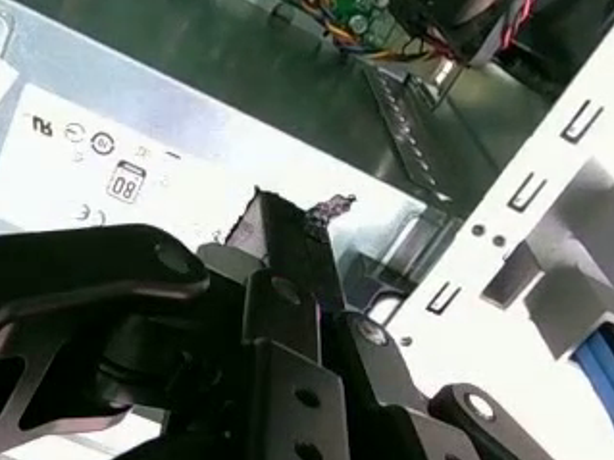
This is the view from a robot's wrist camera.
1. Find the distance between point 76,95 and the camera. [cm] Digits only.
20.3
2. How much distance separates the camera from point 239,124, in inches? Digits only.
8.3
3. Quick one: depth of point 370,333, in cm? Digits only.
13.0
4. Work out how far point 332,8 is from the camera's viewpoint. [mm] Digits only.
336
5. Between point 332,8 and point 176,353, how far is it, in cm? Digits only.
25.4
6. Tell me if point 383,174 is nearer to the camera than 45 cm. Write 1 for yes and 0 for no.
1
